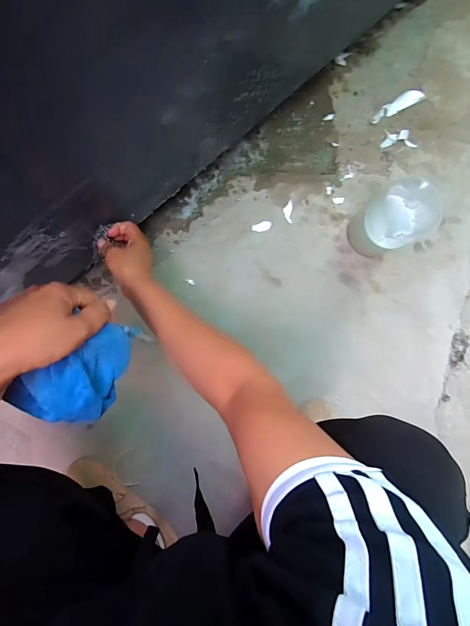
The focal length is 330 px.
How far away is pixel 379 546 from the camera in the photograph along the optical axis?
16.2 cm

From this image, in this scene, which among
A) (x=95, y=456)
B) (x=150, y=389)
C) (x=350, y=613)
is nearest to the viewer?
(x=350, y=613)

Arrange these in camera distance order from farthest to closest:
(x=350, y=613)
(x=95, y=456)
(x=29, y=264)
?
(x=95, y=456)
(x=29, y=264)
(x=350, y=613)

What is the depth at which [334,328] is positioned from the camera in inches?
27.99

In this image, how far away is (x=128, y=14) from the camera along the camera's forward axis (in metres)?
0.58

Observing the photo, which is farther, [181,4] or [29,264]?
[181,4]

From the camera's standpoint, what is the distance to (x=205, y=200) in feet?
2.26

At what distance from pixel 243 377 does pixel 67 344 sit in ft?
0.58

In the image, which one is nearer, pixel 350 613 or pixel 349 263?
pixel 350 613

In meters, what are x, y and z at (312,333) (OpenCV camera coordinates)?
(0.161, 0.045, 0.702)

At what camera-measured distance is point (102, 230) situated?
1.639ft

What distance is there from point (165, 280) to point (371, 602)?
571mm

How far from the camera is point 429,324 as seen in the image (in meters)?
0.73

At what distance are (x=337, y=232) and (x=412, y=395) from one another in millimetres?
380

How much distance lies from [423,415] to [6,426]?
825mm

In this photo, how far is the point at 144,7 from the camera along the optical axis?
590mm

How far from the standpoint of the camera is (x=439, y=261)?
744 mm

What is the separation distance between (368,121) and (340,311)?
414 mm

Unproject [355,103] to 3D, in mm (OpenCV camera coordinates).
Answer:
(256, -445, 757)

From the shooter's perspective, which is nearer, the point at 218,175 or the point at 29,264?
the point at 29,264

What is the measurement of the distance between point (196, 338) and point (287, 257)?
1.244 feet

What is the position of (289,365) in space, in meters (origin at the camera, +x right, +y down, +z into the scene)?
(0.111, 0.108, 0.683)

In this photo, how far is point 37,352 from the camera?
263 millimetres
